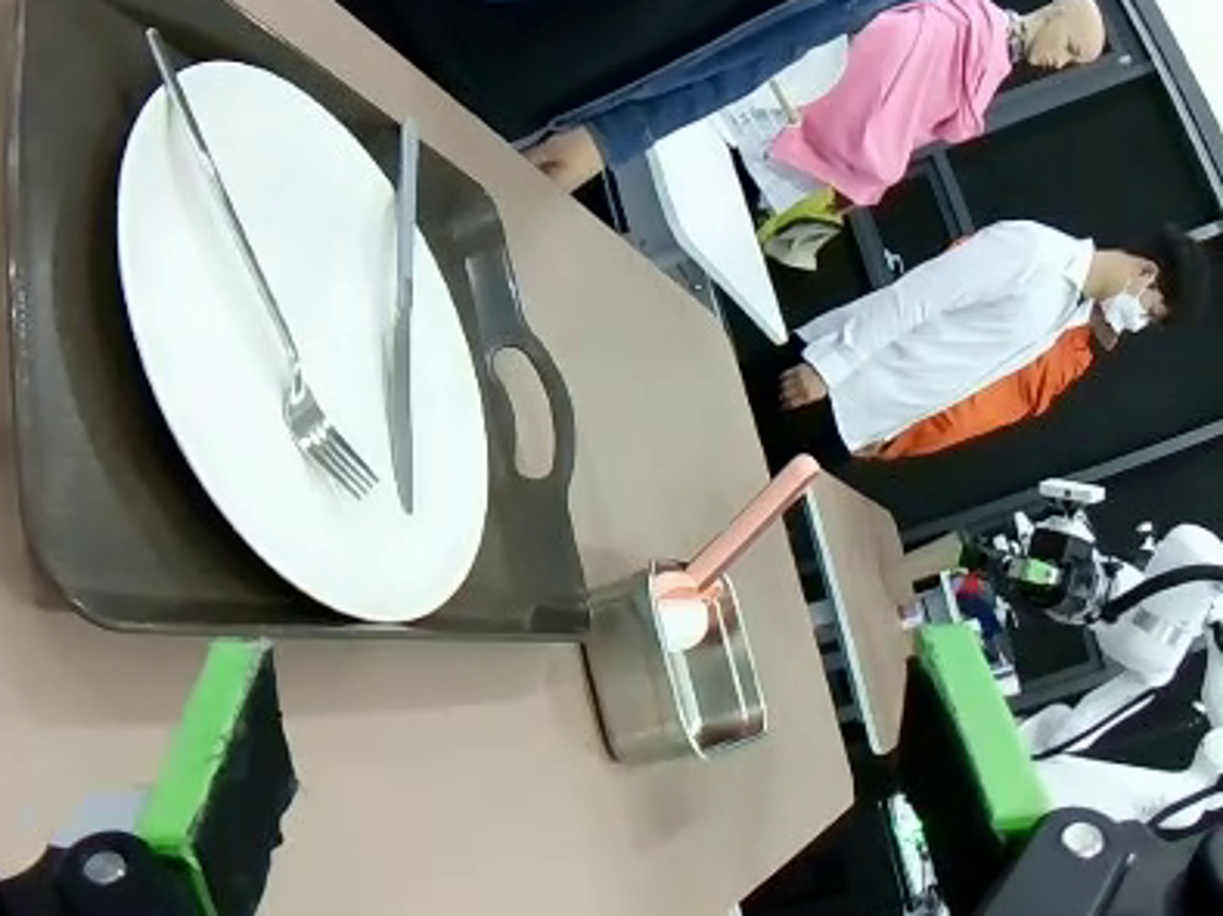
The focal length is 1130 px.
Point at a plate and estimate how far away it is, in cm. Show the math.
Pixel: (256, 361)
Edge pixels: (191, 67), (411, 618)
Span in the image = √((411 - 191)² + (618 - 67)²) = 593 px
Physical span ≈ 24.8 cm
Distance from the camera = focal length × physical span / span in the image = 1130 × 24.8 / 593 = 47.3 cm
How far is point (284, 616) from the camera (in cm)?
40.4
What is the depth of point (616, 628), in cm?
64.4
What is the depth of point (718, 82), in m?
0.866
